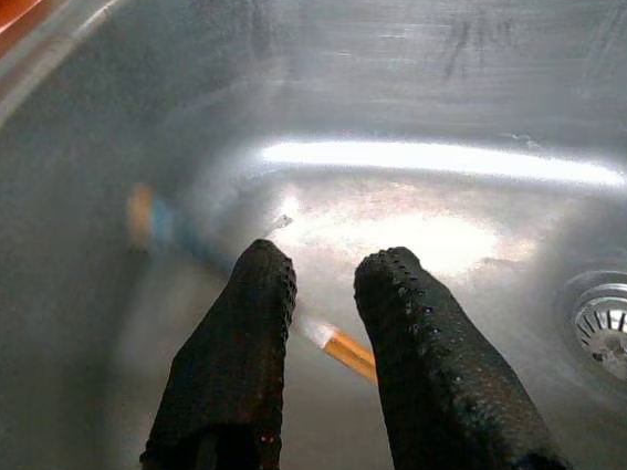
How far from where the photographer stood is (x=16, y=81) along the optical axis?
0.641 ft

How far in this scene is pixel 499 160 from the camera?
40.1 centimetres

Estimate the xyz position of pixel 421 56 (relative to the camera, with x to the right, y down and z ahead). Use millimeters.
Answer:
(85, -140, 349)

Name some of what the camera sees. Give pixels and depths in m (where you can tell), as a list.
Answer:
- blurred orange-tipped utensil (337, 350)
- drain (617, 332): 0.329 m

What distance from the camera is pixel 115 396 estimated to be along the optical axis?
10.45 inches

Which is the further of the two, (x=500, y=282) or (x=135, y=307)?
(x=500, y=282)

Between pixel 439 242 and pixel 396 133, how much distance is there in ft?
0.347

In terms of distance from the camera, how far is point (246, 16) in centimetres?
31.9

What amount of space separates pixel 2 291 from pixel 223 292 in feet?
0.494

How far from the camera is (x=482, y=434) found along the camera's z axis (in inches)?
2.21

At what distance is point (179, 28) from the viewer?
0.297 m

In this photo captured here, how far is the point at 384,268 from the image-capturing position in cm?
9.3

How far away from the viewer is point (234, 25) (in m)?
0.320

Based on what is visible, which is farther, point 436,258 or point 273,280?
point 436,258

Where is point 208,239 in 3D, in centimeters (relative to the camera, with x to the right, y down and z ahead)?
(-8.5, 0.4, 35.5)

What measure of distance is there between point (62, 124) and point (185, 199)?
0.129 metres

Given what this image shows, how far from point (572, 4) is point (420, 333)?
13.61 inches

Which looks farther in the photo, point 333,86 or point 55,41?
point 333,86
